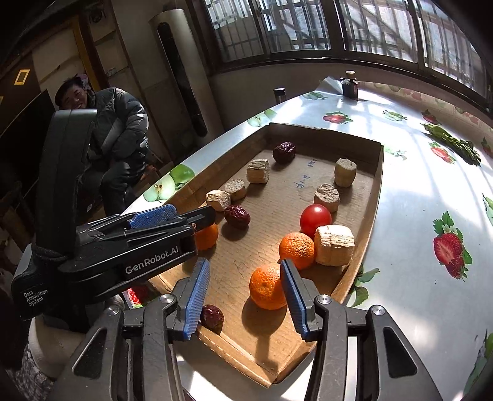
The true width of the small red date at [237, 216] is 3.0 centimeters.
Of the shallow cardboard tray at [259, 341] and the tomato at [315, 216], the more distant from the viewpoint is the tomato.
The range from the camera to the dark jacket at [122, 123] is 79.7 centimeters.
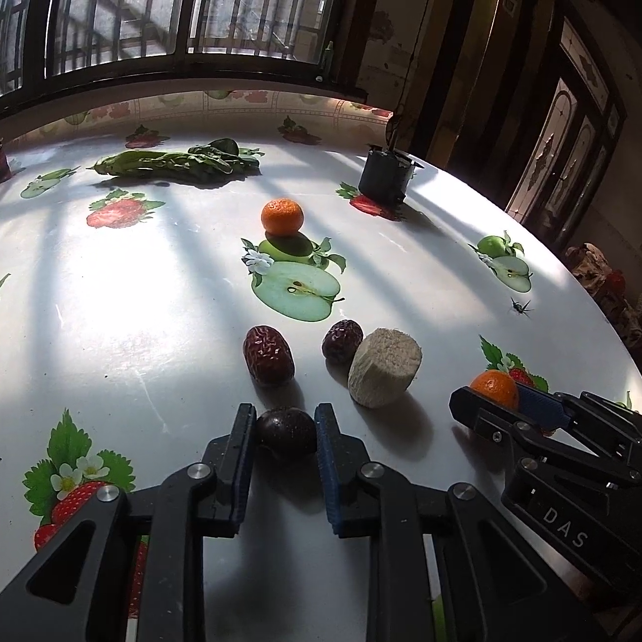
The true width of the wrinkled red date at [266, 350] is 2.1 centimeters.
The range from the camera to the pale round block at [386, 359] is 12.8 centimeters.
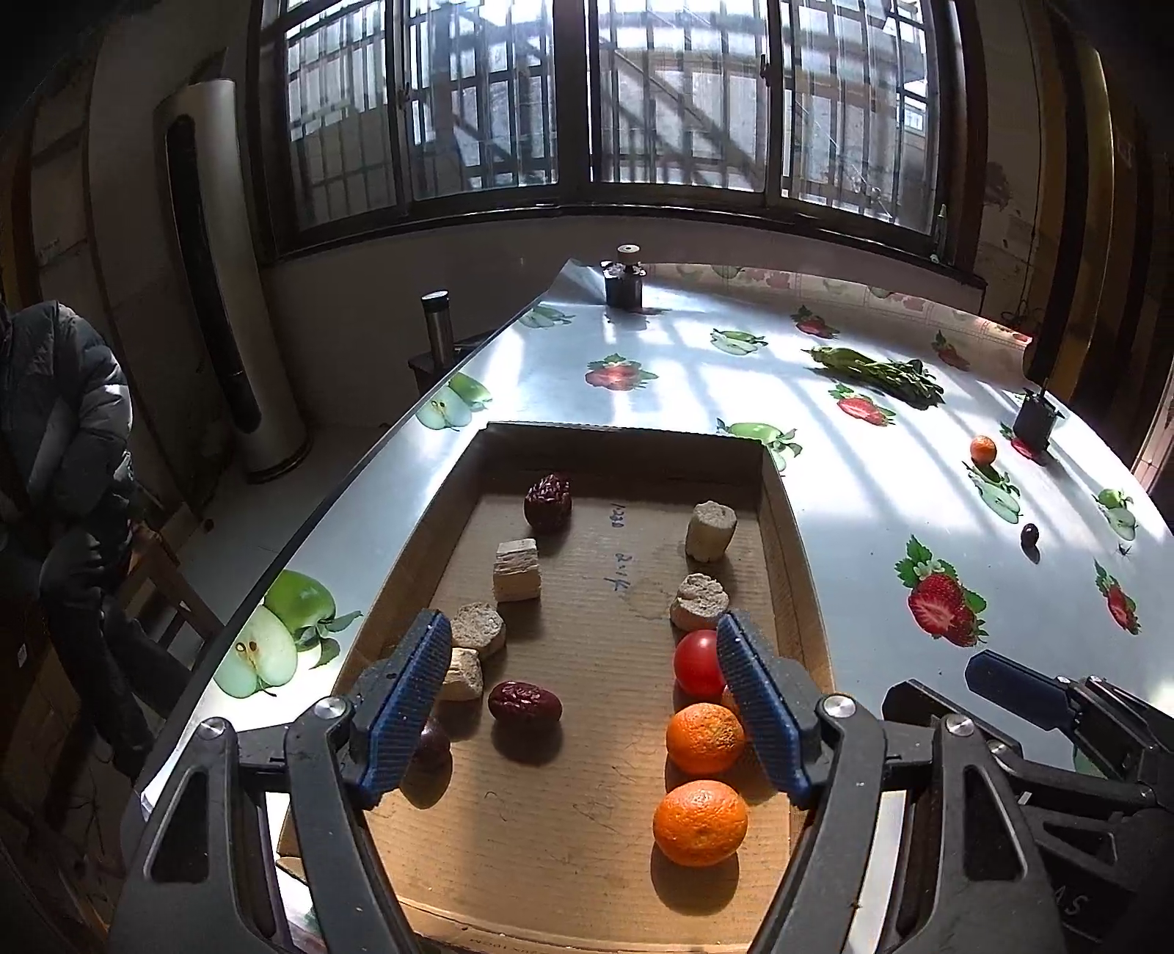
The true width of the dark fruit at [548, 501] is 2.9 centimeters.
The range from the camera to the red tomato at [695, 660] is 17.9 centimeters.
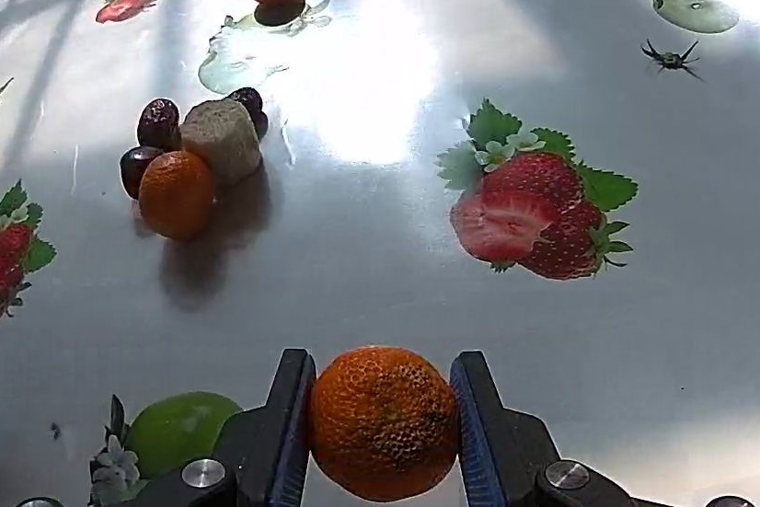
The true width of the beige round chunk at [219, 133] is 2.6 centimeters.
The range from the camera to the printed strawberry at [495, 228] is 20.3 centimeters.
